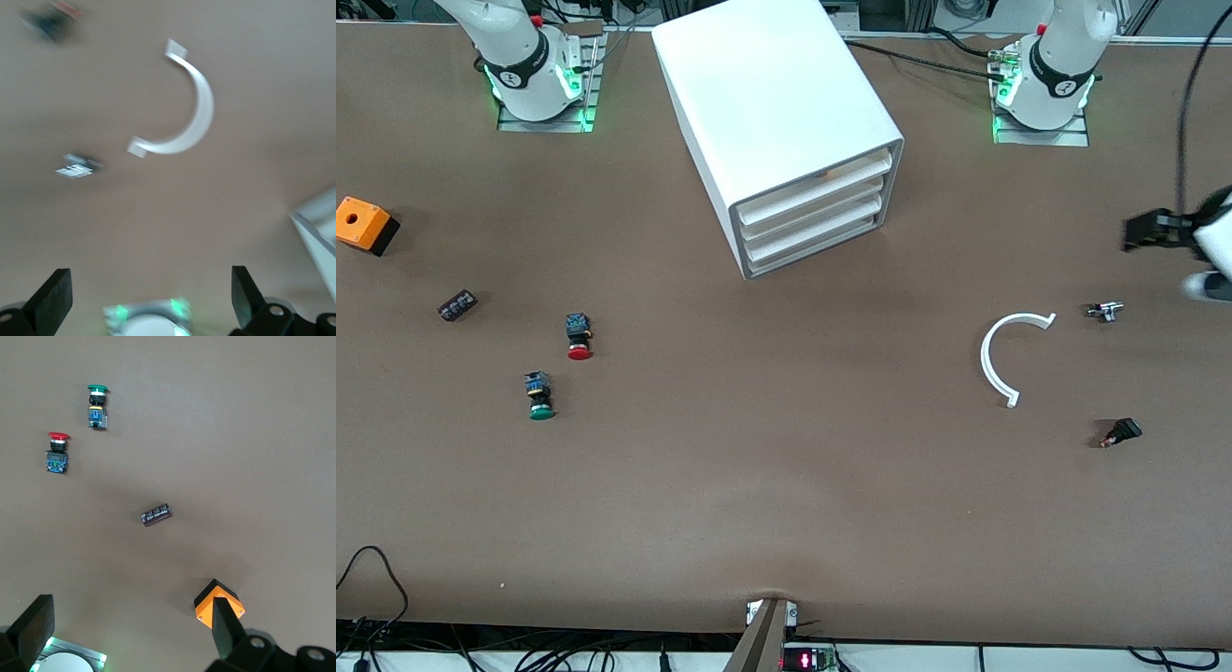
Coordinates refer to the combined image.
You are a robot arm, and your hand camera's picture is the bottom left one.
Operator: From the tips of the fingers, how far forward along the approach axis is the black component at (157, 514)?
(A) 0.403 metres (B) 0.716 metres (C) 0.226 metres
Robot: (A)
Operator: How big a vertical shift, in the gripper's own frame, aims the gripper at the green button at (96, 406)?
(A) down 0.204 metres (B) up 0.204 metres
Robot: (B)
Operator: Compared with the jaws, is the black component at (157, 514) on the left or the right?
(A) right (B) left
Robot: (A)
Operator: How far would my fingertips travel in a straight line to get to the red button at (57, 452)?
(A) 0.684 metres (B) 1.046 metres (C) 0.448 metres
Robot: (C)
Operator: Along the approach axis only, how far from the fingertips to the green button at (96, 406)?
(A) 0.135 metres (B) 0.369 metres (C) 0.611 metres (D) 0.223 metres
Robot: (B)
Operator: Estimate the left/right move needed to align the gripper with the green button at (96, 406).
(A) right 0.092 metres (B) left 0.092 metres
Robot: (B)
